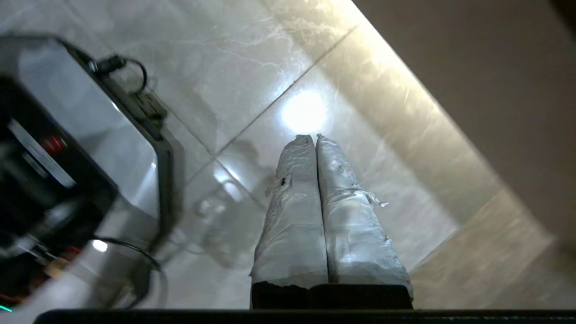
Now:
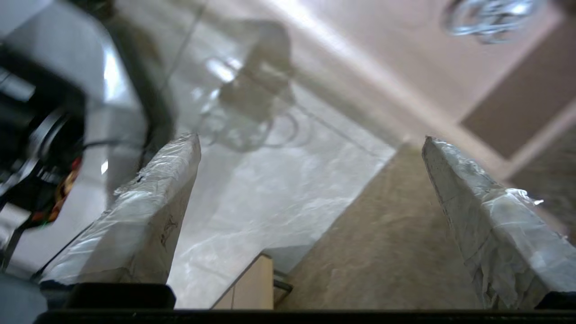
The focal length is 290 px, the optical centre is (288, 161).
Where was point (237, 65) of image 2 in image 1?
[248, 188]
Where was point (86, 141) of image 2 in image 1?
[98, 234]
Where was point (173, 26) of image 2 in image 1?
[205, 148]
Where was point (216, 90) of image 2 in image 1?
[223, 205]
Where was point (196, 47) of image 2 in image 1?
[218, 168]
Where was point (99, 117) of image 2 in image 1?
[120, 217]
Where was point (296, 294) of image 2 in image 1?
out of view
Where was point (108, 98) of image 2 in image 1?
[135, 202]
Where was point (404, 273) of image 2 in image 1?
out of view
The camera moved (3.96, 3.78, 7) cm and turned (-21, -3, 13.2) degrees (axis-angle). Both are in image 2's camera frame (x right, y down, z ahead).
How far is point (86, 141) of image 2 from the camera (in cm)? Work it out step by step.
Same point in image 1: (98, 234)
Lens distortion: small
With the camera's turn undone = (98, 234) rotated by (21, 3, -13.2) degrees = (135, 163)
Parallax in x = 135 - 86 = 49 px
Pixels from centre = 135 - 288 = -153 px
Depth = (focal length * move right - pixels from centre * move ahead) / parallax = (290 * 3.96 - (-153) * 7) / 49 = (1148.4 - (-1071)) / 49 = 2219.4 / 49 = 45.3 cm
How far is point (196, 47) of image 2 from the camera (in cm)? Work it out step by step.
Same point in image 1: (218, 168)
Lens distortion: small
With the camera's turn undone = (218, 168) rotated by (21, 3, -13.2) degrees = (222, 74)
Parallax in y = 74 - 47 = 27 px
Pixels from centre = 74 - 161 = -87 px
Depth = (focal length * move down - pixels from centre * move ahead) / parallax = (290 * 3.78 - (-87) * 7) / 27 = (1096.2 - (-609)) / 27 = 1705.2 / 27 = 63.2 cm
